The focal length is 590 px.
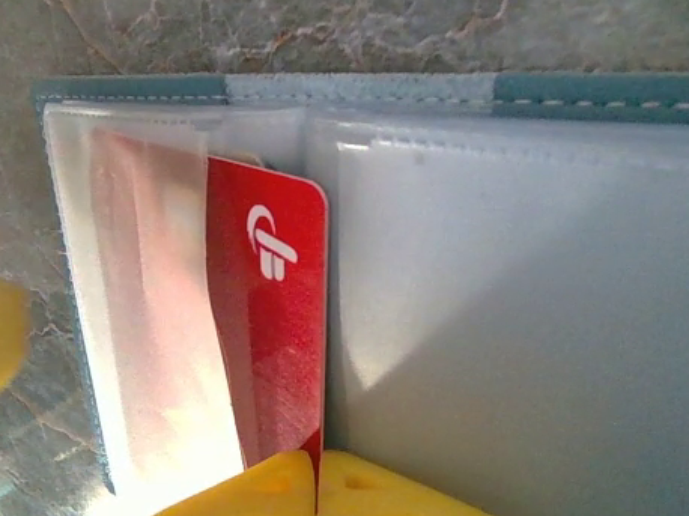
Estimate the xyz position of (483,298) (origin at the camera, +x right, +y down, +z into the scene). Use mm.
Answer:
(16, 5, 68)

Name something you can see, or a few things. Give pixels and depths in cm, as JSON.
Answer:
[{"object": "red card", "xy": [277, 334], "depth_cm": 8.6}, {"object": "pocket", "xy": [133, 294], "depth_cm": 10.8}]

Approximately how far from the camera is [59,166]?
0.380ft

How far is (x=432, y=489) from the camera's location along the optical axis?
0.077 meters

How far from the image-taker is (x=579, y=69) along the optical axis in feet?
0.210

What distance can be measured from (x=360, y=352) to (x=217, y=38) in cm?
5.3

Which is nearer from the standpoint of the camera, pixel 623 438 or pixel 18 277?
pixel 623 438

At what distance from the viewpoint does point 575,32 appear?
63 mm

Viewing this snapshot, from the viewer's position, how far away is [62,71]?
0.386 feet

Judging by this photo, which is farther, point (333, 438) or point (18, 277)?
point (18, 277)

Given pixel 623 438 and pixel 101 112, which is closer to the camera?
pixel 623 438

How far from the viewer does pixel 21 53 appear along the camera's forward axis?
124mm

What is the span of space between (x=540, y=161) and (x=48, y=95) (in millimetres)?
106

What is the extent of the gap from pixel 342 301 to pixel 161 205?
0.117 ft

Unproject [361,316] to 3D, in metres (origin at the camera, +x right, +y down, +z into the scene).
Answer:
(0.002, 0.008, 0.078)

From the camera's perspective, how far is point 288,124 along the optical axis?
0.079 meters

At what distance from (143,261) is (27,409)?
0.115 metres

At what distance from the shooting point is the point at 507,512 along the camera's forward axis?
7.6 centimetres
